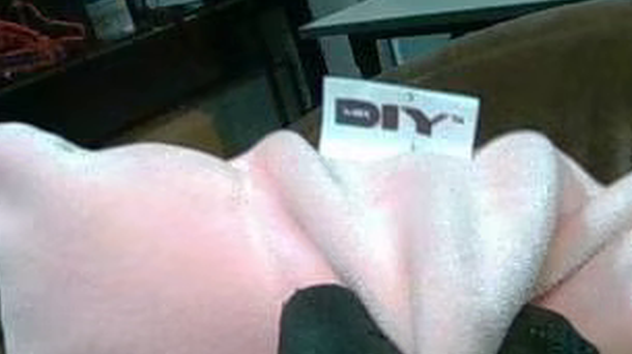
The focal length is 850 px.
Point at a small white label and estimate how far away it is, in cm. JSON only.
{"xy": [398, 121], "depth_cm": 13.4}
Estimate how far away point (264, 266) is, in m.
0.116
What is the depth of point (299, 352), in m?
0.077
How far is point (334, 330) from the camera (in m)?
0.079
